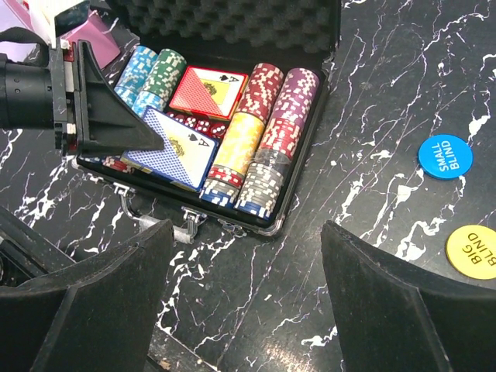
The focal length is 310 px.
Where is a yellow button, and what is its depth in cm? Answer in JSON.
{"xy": [470, 246], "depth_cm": 28.4}
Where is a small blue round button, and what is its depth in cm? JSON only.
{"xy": [445, 155], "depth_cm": 31.5}
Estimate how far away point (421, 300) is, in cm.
6.2
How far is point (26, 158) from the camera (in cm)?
48.0
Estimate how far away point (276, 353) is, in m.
0.302
